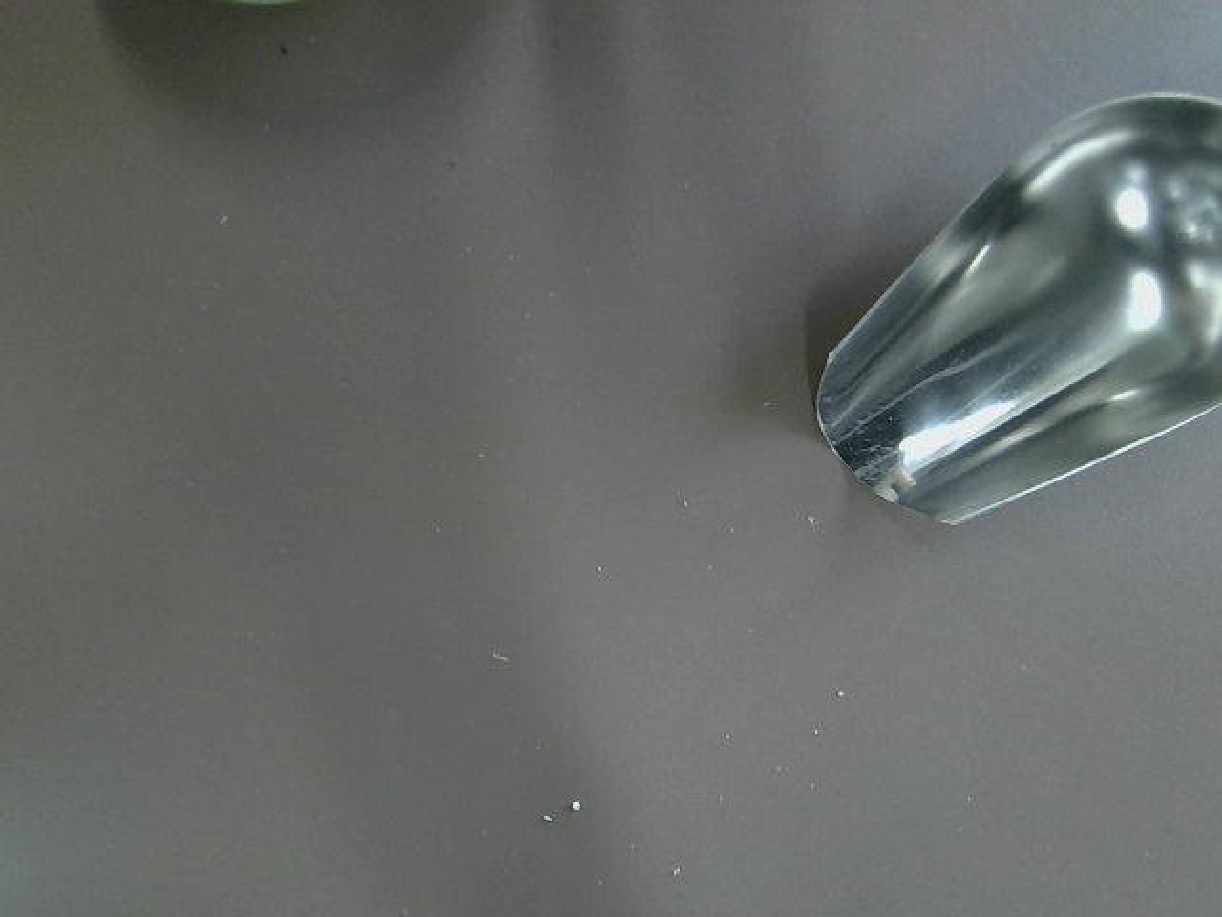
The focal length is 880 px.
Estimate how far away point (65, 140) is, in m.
0.290
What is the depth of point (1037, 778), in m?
0.317
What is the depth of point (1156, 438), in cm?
30.3
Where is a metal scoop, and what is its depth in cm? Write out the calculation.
Location: (1032, 384)
Edge pixels: (987, 189), (1107, 458)
Apparent size = √((1107 - 987)² + (458 - 189)²) = 295 px
Real size ≈ 9.7 cm
Depth = focal length × real size / apparent size = 880 × 9.7 / 295 = 28.9 cm
